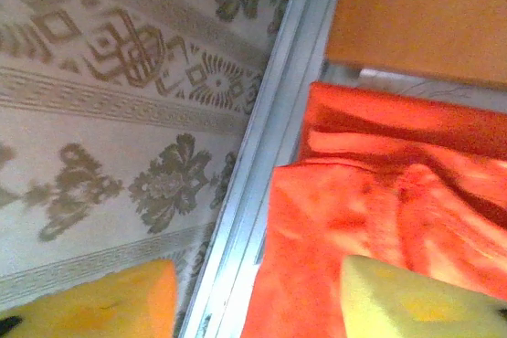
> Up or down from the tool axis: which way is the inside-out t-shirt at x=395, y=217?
down
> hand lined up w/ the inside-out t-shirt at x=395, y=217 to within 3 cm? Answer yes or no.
no
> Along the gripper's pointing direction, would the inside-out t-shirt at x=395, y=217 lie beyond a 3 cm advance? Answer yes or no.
yes
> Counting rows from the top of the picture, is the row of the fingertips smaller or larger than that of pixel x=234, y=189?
larger
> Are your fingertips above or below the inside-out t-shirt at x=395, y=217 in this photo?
below
